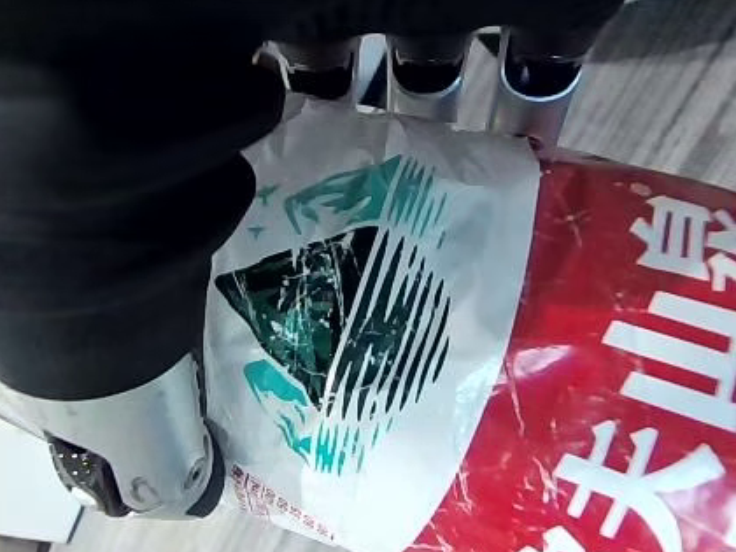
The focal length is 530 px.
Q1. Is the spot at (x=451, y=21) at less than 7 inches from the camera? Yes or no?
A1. Yes

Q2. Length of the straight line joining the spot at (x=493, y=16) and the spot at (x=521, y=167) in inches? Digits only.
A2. 1.0

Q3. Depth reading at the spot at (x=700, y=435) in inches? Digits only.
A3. 3.1

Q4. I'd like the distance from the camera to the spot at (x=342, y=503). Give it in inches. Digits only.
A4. 3.7

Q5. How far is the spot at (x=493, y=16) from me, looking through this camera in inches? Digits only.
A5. 3.0

